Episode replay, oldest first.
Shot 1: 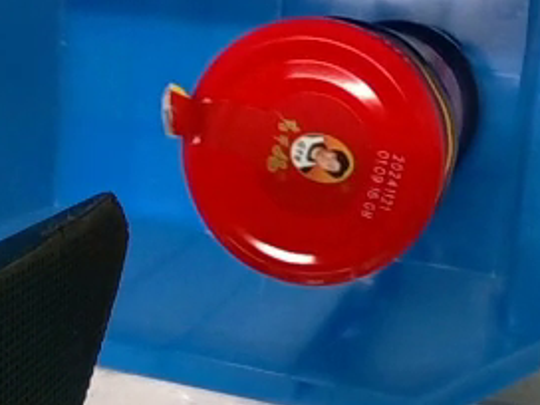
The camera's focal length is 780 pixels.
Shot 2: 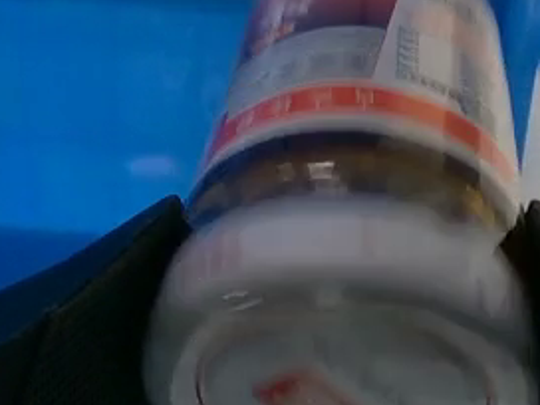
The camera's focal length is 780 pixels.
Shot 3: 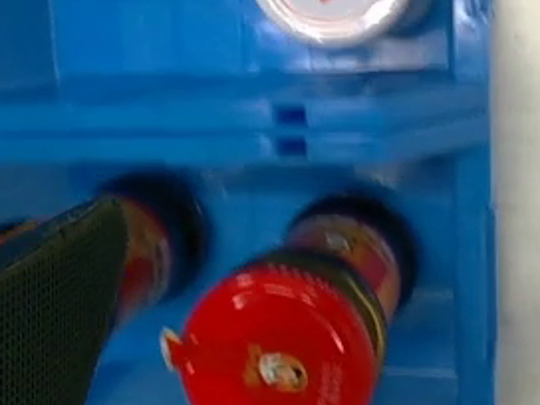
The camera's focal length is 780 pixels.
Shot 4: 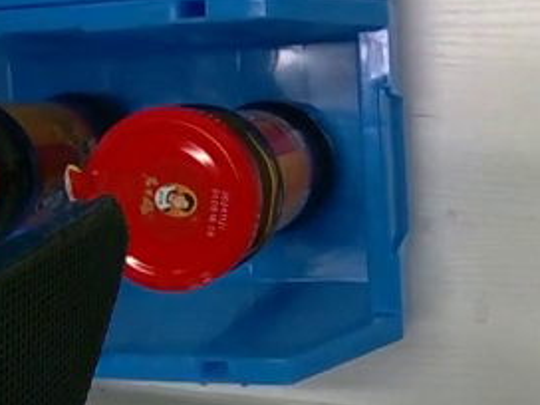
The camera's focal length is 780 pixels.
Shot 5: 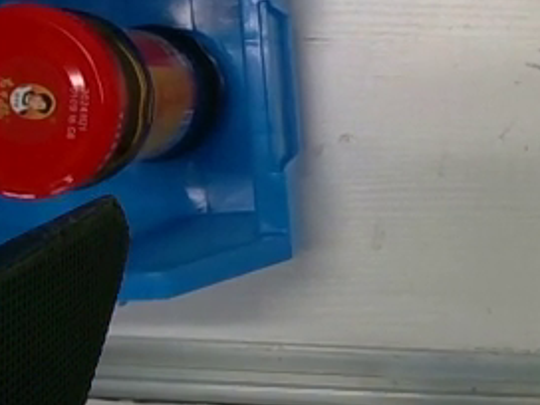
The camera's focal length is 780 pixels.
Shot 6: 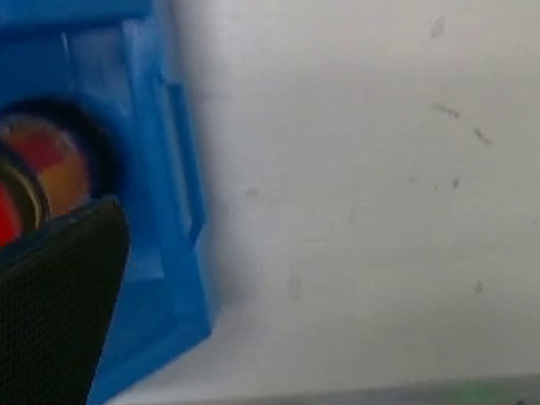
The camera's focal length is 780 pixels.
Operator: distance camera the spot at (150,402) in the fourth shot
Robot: About 458 mm.
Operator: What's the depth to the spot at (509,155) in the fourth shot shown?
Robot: About 376 mm.
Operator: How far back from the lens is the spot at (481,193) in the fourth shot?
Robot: About 383 mm.
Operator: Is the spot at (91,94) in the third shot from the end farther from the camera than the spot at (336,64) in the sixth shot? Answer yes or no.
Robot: Yes.
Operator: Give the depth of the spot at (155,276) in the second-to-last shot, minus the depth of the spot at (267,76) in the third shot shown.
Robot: -82 mm.
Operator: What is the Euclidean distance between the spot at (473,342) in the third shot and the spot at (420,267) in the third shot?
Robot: About 59 mm.
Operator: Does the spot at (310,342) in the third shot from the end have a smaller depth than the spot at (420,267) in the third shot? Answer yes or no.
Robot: Yes.
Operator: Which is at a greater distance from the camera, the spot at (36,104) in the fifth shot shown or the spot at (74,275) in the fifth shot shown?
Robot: The spot at (36,104) in the fifth shot shown.
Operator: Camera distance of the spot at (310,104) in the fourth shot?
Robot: About 400 mm.
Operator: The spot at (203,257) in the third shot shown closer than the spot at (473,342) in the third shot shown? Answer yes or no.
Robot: No.
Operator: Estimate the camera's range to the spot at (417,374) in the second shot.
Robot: About 109 mm.
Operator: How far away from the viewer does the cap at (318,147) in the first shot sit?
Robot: About 186 mm.
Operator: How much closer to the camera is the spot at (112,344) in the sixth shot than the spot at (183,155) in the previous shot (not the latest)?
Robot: 74 mm.
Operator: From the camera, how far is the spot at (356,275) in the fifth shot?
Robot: About 398 mm.
